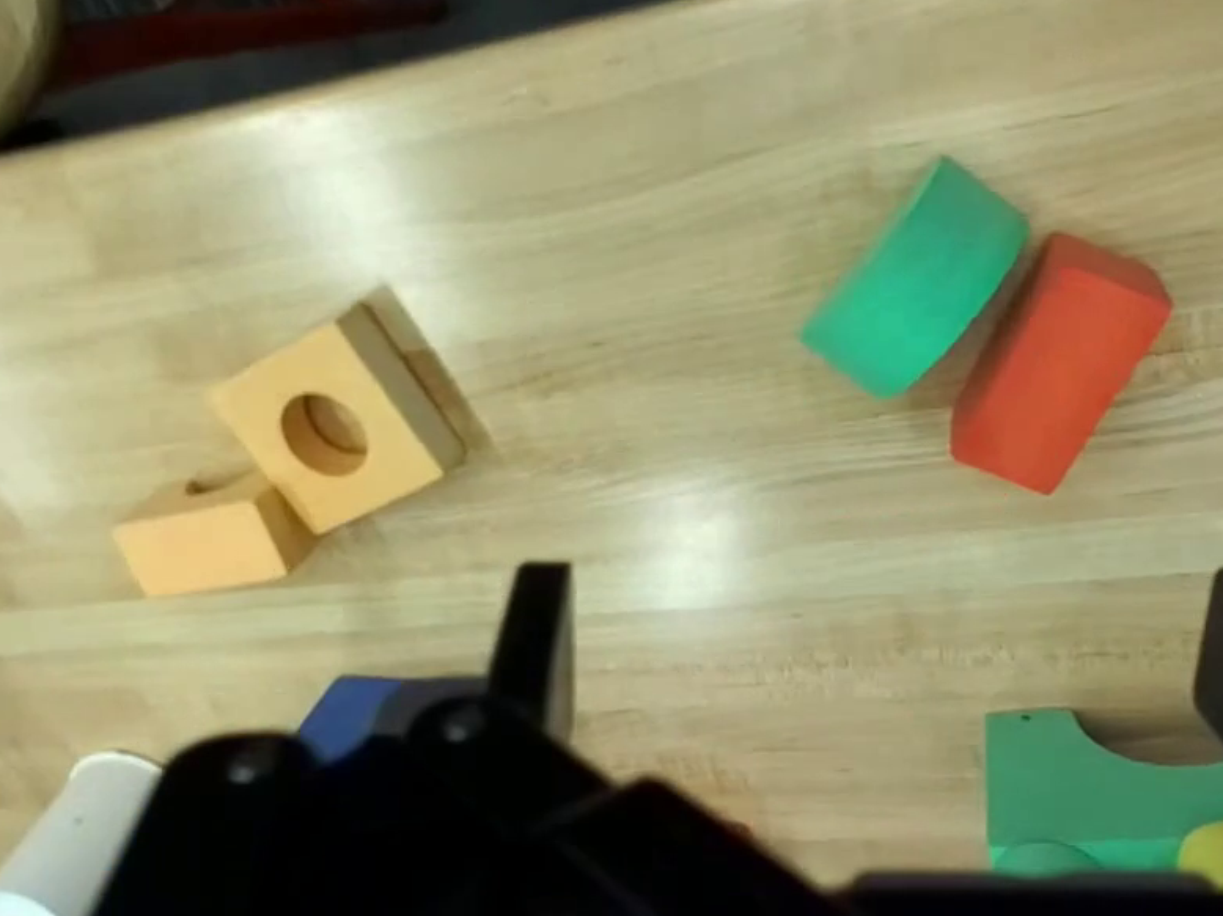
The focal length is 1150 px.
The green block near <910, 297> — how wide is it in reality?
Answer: About 3.9 centimeters, judging by the image.
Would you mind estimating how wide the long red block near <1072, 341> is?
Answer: Probably around 4.3 centimeters.
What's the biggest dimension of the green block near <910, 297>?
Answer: That's around 7.5 centimeters.
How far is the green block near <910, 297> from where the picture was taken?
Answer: Close to 36.6 centimeters.
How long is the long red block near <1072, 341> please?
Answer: I'd put the long red block near <1072, 341> at 8.0 centimeters.
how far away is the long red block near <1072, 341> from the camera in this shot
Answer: The long red block near <1072, 341> sits about 36.4 centimeters away.
